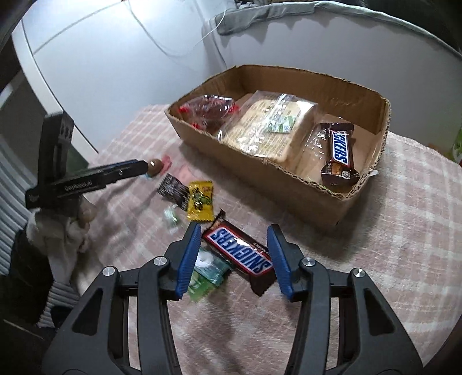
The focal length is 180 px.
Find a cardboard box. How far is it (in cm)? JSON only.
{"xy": [289, 173], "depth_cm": 10.7}
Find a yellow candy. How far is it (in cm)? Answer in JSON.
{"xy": [200, 200], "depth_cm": 18.7}
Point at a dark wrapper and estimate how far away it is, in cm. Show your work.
Position in the image: (174, 191)
Opposite edges: (170, 201), (182, 183)
Apparent span = √((182 − 170)² + (201 − 183)²) = 22 px
Physical span ≈ 2.6 cm
Distance from the camera = focal length × physical span / apparent span = 180 × 2.6 / 22 = 21.3 cm
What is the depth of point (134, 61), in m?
0.389
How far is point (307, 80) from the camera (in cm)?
20.5
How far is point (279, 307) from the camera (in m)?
0.110
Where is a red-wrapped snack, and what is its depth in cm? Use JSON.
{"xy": [211, 112], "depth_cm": 20.7}
